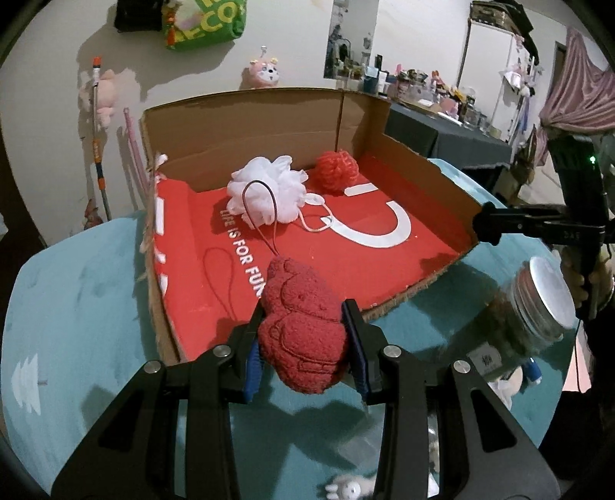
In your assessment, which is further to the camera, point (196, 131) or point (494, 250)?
point (494, 250)

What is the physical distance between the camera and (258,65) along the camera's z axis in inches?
31.27

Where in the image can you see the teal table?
(77, 289)

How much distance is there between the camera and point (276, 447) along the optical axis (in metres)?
0.12

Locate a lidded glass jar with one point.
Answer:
[538, 307]

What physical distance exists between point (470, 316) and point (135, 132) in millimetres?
1233

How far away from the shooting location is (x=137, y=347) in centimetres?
15.7

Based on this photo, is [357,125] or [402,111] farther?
[402,111]

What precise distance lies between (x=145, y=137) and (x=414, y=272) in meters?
0.35

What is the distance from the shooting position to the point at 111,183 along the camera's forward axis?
836 millimetres

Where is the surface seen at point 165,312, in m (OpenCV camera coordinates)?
(-0.089, 0.042, 0.128)

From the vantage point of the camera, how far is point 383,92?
3.461 feet

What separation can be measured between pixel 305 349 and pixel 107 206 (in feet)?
3.57

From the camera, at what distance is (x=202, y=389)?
0.06 m

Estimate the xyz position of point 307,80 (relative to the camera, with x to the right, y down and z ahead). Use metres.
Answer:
(0.011, -0.834, 0.996)

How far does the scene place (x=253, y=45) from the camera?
29.65 inches

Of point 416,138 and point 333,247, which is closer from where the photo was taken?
point 333,247

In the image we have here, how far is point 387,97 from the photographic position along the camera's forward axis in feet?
3.48

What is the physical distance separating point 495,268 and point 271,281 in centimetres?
34.3
